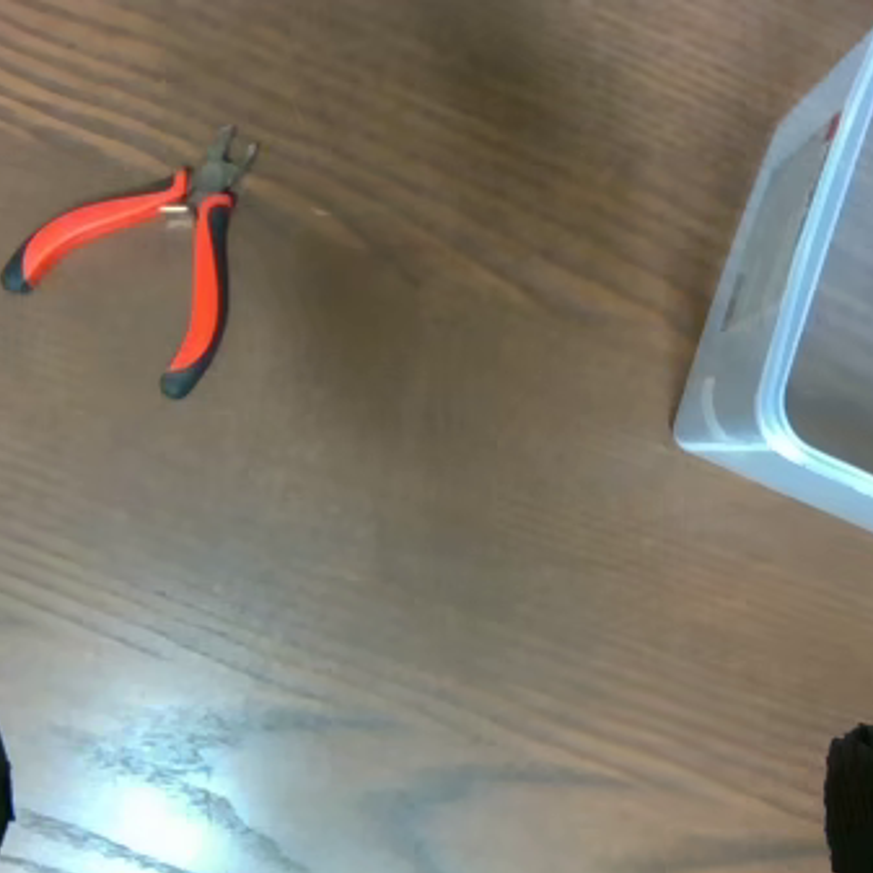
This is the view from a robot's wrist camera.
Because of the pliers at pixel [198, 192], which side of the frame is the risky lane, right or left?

left

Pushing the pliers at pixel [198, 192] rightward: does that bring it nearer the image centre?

yes

